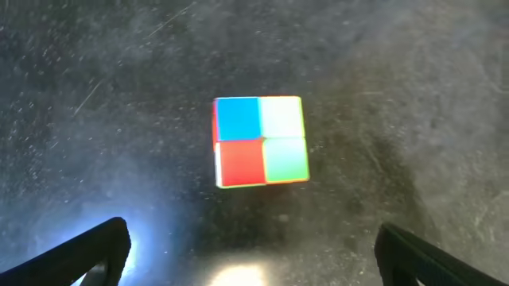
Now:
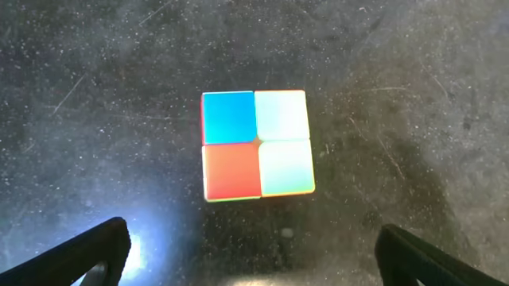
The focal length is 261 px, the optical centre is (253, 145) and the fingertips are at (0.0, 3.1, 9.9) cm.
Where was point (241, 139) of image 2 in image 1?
[248, 137]
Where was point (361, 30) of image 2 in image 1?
[345, 42]
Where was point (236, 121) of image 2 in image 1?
[244, 122]
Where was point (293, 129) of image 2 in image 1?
[290, 129]
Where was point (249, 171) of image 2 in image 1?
[255, 163]
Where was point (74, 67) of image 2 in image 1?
[93, 73]
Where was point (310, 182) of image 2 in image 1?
[305, 171]
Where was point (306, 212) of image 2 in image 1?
[298, 199]
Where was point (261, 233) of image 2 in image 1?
[261, 218]
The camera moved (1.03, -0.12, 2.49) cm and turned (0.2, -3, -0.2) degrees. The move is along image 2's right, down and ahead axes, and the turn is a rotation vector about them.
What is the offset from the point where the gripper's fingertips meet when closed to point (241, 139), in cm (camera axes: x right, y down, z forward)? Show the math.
In image 1: (248, 137)
Lens distortion: small
Corrected for the turn = (248, 137) rotated by (-0.2, 3, 0.2) degrees = (262, 138)
Parallax in x = 262 - 241 = 21 px
Pixels from centre = 262 - 253 = 9 px
Depth = (focal length · move right - pixels from centre · move ahead) / parallax = (261 · 1.03 - 9 · 2.49) / 21 = (268.83 - 22.41) / 21 = 246.42 / 21 = 11.7 cm
Right of the camera = (x - centre x) · depth / focal length = (241 - 253) · 11.7 / 261 = -0.5 cm
Down from the camera = (y - centre y) · depth / focal length = (139 - 145) · 11.7 / 261 = -0.3 cm
Offset = (right, down, depth) - fingertips = (-0.5, -0.3, 11.7) - (0.0, 3.1, 9.9) = (-0.5, -3.4, 1.8) cm
Would the fingertips close on that exact spot? no
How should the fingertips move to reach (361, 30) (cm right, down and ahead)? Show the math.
In image 1: (345, 42)
Lens distortion: small, but the shift is too small to rely on once the turn is undone
Depth ≈ 19.0 cm
Right of the camera = (x - centre x) · depth / focal length = (361 - 253) · 19.0 / 261 = 7.9 cm
Down from the camera = (y - centre y) · depth / focal length = (30 - 145) · 19.0 / 261 = -8.4 cm
Offset = (right, down, depth) - fingertips = (7.9, -8.4, 19.0) - (0.0, 3.1, 9.9) = (7.9, -11.5, 9.1) cm
Would the fingertips close on that exact spot? no
